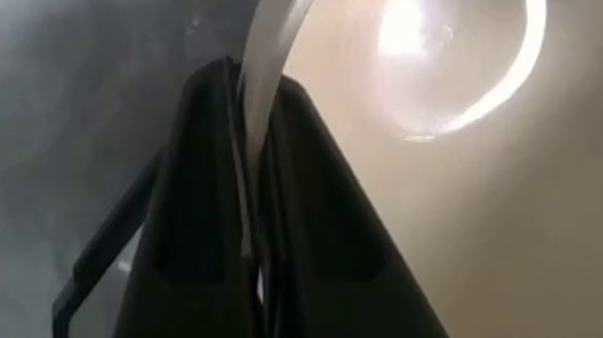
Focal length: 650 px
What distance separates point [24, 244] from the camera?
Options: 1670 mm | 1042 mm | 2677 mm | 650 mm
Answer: 650 mm
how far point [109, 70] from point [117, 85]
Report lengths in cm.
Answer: 1.8 cm.
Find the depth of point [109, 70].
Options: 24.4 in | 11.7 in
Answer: 24.4 in
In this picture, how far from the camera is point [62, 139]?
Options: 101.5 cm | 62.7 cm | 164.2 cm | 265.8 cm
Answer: 62.7 cm
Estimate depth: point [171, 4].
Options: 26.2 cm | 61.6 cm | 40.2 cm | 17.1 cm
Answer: 61.6 cm
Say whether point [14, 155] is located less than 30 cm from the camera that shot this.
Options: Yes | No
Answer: No
